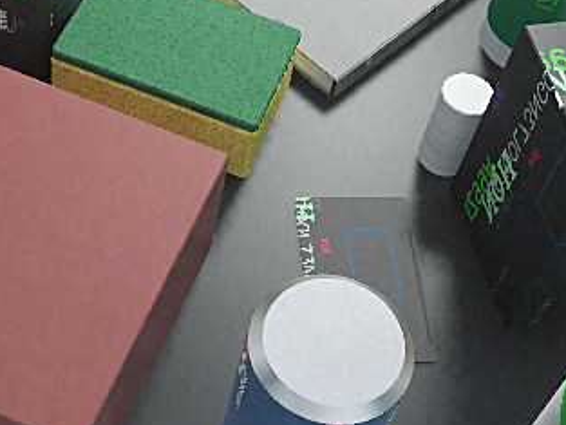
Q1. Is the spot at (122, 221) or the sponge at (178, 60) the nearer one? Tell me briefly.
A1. The spot at (122, 221) is nearer the lens.

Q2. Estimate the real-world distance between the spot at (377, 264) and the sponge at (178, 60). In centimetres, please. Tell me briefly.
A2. Around 12.8 cm.

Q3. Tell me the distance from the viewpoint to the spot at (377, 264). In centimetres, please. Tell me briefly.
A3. Looks like 58.1 cm.

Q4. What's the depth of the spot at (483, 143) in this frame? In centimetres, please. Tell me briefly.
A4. Roughly 56.9 cm from the viewpoint.

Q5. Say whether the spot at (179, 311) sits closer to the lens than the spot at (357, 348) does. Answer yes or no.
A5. No

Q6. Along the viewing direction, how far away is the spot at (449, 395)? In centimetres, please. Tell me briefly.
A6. 55.0 cm from the camera.

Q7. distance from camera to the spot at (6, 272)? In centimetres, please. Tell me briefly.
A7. Somewhere near 46.8 cm.

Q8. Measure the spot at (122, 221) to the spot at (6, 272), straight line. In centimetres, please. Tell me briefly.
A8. 4.8 cm or so.

